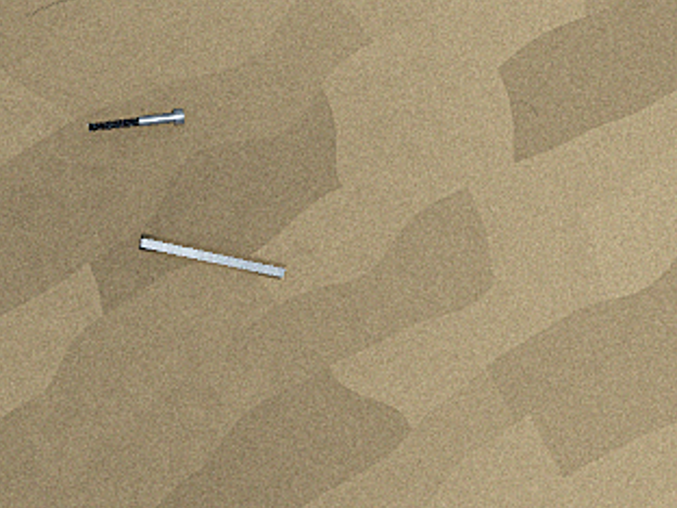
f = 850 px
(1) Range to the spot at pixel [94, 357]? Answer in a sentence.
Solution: The spot at pixel [94, 357] is at a depth of 25.2 centimeters.
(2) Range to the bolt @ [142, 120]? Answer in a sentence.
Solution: The bolt @ [142, 120] is at a depth of 24.2 centimeters.
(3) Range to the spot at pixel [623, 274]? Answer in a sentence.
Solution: The spot at pixel [623, 274] is at a depth of 29.7 centimeters.
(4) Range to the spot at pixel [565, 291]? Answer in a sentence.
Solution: The spot at pixel [565, 291] is at a depth of 29.2 centimeters.
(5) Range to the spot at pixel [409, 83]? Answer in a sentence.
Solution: The spot at pixel [409, 83] is at a depth of 26.7 centimeters.
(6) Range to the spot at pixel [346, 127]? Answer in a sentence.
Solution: The spot at pixel [346, 127] is at a depth of 26.3 centimeters.
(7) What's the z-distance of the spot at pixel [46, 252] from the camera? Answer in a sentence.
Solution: The camera sees the spot at pixel [46, 252] at a depth of 24.4 centimeters.
